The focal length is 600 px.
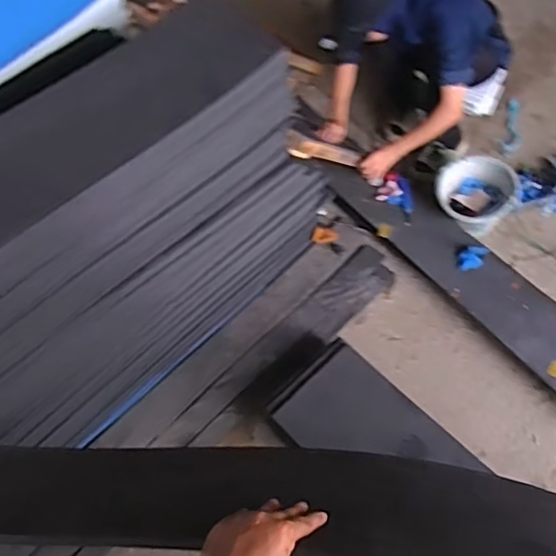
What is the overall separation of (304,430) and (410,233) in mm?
696

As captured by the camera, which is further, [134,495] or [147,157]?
[147,157]

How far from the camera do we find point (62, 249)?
1277 mm

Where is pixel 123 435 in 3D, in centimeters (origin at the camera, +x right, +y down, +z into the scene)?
(-40.4, 43.1, 168.5)

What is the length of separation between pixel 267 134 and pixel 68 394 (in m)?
0.783

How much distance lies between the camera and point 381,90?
199.0 centimetres

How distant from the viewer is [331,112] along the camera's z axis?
6.316 feet

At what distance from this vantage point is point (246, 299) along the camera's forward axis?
1796mm

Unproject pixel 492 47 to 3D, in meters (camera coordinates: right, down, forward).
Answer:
(0.616, -0.657, 1.680)

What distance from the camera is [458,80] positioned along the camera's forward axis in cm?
158.3

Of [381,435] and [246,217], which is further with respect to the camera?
[246,217]

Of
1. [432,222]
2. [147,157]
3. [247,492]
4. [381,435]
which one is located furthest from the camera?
[432,222]

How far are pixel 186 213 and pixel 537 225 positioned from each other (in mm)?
1068

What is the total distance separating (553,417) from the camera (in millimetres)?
1457

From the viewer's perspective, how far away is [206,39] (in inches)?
60.27

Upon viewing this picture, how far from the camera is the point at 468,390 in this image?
1.546m

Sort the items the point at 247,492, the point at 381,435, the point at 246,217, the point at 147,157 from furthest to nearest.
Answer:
the point at 246,217
the point at 381,435
the point at 147,157
the point at 247,492

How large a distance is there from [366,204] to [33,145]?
90.5 cm

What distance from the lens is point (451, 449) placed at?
4.636ft

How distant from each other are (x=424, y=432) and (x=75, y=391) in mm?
860

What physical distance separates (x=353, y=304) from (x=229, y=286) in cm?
35.8

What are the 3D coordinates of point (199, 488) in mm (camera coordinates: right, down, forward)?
(-120, 338, 966)

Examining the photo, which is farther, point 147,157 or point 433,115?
point 433,115
